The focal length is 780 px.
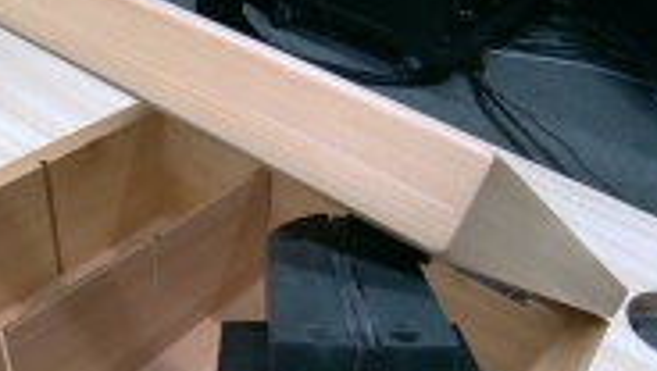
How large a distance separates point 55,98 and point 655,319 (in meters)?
0.383

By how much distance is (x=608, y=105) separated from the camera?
1.934m

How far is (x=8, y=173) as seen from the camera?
1.003 feet

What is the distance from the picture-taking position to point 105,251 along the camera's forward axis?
14.58 inches

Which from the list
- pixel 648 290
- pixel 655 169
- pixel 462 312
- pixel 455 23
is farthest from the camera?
pixel 455 23

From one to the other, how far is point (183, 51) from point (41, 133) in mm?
409

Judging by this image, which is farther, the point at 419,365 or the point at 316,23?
the point at 316,23

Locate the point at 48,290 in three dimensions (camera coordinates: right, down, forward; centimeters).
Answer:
(-12.9, 4.9, 34.6)

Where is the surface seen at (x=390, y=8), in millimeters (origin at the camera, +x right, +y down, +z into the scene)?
(141, -412, 1864)

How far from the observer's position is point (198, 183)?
36.7cm

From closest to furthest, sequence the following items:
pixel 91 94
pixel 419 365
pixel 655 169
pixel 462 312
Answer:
1. pixel 419 365
2. pixel 462 312
3. pixel 91 94
4. pixel 655 169

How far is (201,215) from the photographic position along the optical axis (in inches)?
11.97

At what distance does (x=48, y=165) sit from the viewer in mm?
314

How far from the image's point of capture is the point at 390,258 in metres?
0.096

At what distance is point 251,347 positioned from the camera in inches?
3.49

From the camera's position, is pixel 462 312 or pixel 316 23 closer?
pixel 462 312

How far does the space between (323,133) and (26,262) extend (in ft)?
0.913

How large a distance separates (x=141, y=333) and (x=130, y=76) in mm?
231

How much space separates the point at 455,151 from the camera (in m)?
0.085

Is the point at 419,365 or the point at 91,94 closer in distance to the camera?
the point at 419,365

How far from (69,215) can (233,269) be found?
7.7cm

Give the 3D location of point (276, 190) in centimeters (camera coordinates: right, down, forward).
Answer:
(-2.3, 0.3, 33.8)

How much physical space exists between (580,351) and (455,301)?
49 mm
